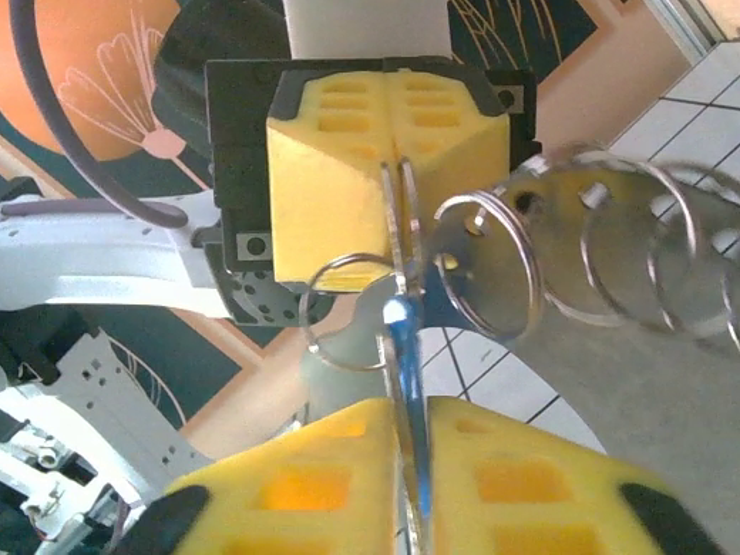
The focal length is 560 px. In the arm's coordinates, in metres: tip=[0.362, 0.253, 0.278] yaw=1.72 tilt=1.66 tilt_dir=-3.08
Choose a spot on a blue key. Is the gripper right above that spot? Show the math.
Blue key: pixel (403, 335)
Where the gripper would land: below the picture
Offset right in the picture: about 0.015 m
Offset up in the picture: about -0.008 m (as if seen from straight overhead; perspective puts the point's pixel above the landing spot)
Picture right, in the arm's axes = (cos(yaw), sin(yaw)) = (cos(1.72), sin(1.72)) = (-0.149, 0.989)
Picture up, in the arm's axes = (-sin(yaw), cos(yaw)) = (-0.989, -0.149)
Move = offset right * picture right + offset up * picture up = 0.015 * (-0.149, 0.989) + (-0.008) * (-0.989, -0.149) = (0.006, 0.016) m
Goal = tip + move = (0.362, 0.253) + (0.006, 0.016) = (0.368, 0.269) m
Length of the move = sqrt(0.006^2 + 0.016^2) = 0.017 m
Lined up (within 0.02 m)? 0.017 < 0.02, so yes
